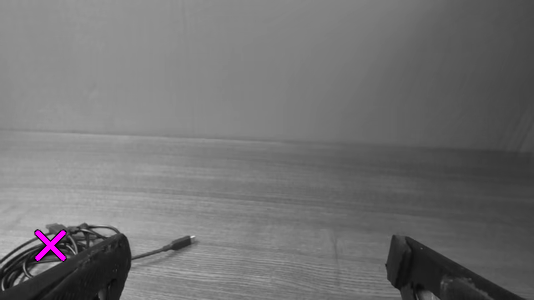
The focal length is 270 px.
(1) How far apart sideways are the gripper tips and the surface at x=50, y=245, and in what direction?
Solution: Left 10.1 inches.
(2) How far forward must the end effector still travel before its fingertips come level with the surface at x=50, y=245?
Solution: Around 6.7 inches.
